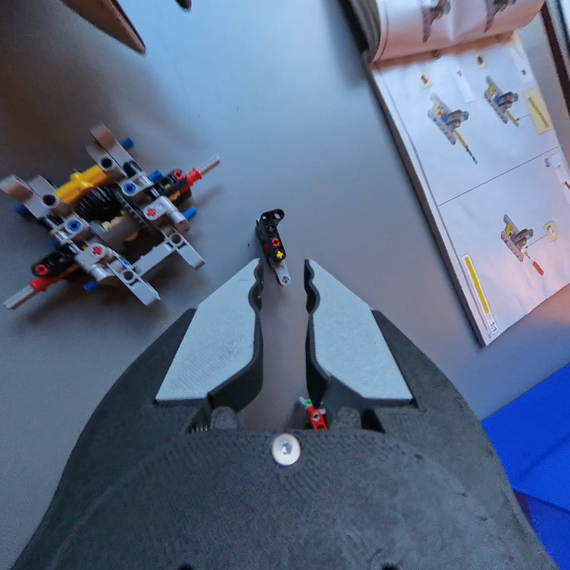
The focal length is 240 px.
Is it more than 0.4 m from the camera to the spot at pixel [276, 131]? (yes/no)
No
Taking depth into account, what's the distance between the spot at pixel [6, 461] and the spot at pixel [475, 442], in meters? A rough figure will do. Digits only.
0.21
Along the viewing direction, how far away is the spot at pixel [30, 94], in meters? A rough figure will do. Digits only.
0.14
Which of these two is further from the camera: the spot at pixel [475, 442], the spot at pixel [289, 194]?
spot at pixel [289, 194]
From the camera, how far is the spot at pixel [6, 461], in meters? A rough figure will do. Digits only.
0.13
